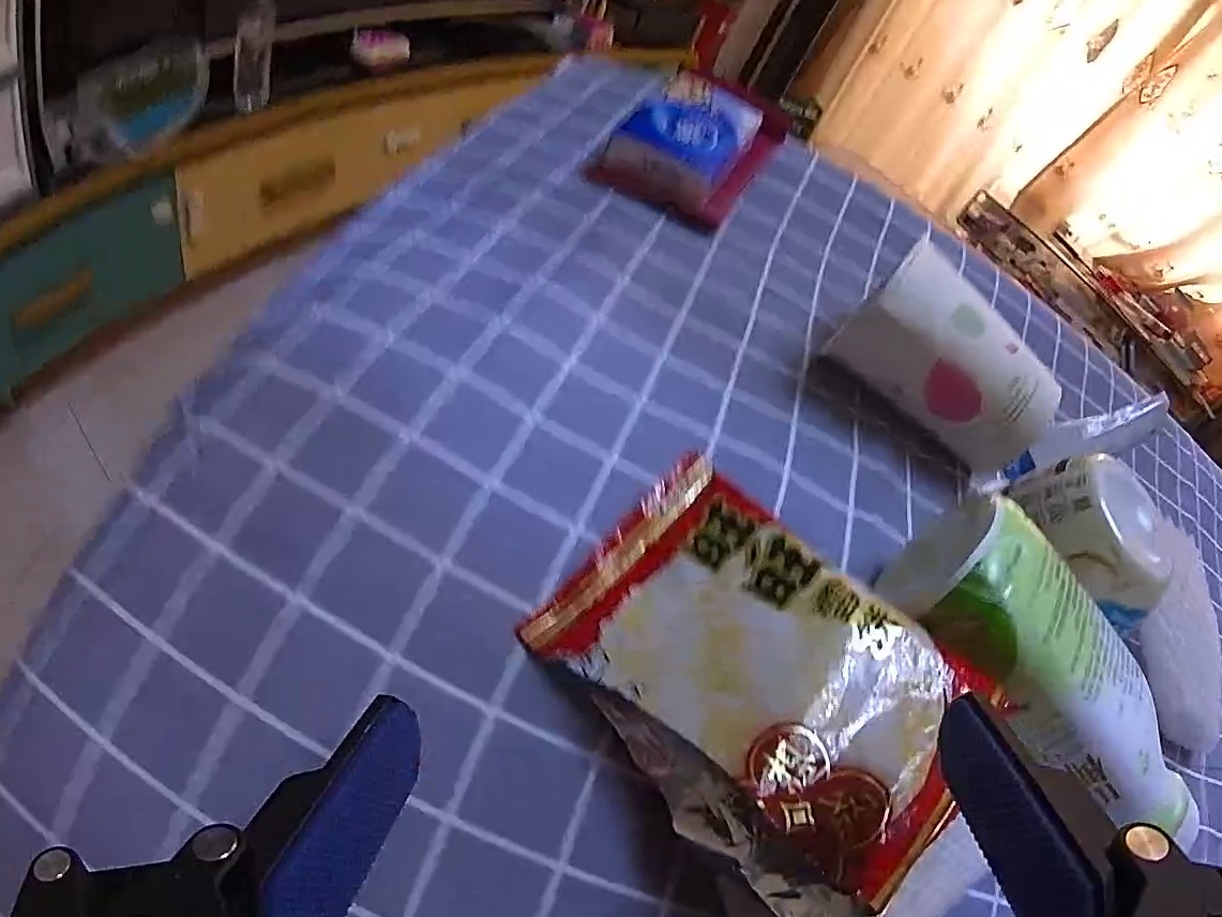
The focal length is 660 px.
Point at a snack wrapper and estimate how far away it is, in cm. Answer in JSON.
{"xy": [764, 710], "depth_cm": 11.8}
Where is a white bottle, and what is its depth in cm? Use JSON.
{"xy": [1106, 539], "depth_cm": 18.3}
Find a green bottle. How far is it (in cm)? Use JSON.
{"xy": [1042, 646], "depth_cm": 13.2}
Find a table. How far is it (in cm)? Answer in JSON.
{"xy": [303, 485], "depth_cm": 13.3}
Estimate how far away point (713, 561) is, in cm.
13.4
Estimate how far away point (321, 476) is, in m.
0.136
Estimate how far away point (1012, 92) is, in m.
1.890
